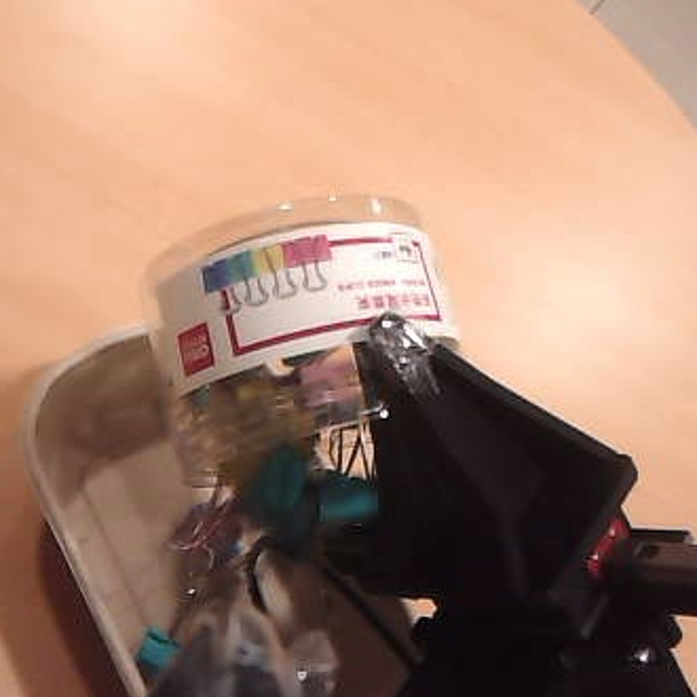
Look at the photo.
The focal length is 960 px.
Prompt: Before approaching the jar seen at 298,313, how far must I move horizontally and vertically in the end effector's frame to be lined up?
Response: It's 4 mm to the right and 66 mm down.

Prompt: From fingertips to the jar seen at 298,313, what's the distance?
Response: My estimate: 184 mm.

